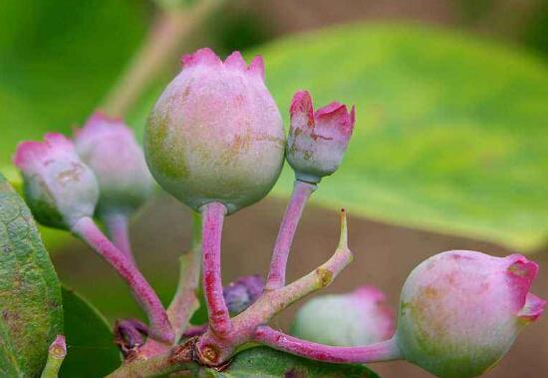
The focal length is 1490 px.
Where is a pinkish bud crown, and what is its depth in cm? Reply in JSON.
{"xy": [216, 133], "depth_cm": 10.0}
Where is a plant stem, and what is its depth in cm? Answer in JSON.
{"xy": [272, 306], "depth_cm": 9.8}
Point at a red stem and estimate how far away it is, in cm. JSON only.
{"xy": [328, 350], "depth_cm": 9.7}
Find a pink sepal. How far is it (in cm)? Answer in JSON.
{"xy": [200, 58], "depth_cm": 10.5}
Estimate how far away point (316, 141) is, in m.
0.102
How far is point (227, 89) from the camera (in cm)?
10.2
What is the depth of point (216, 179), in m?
0.101
